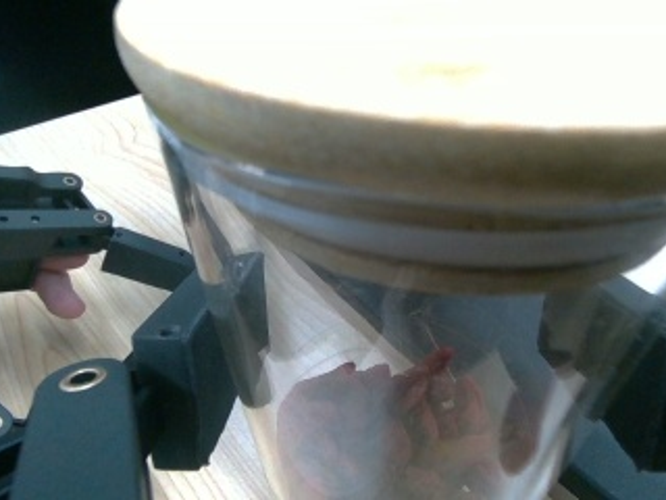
Q: quick check: the surface at column 144, row 184 or the surface at column 13, row 388 closer to cam?
A: The surface at column 13, row 388.
Q: camera to the surface at column 94, row 367 distance pls
A: 6.7 centimeters, roughly.
Q: Give an estimate of the distance between the surface at column 200, row 367 and the surface at column 94, row 367.
A: approx 1.4 centimeters
Q: Kindly provide the distance between the surface at column 144, row 184 and the surface at column 61, row 165.
A: Just about 7.8 centimeters.
Q: i need the depth for the surface at column 36, row 342
A: It's roughly 23.4 centimeters from the lens.
Q: Work out which of the surface at column 117, row 138 and the surface at column 200, row 367 is closer to the camera.
A: The surface at column 200, row 367 is nearer.
Q: So how far away from us is the surface at column 61, row 165 in this picture?
A: Depth: 36.1 centimeters.
Q: From the surface at column 13, row 388, how far is the surface at column 36, row 342?
A: Close to 2.6 centimeters.
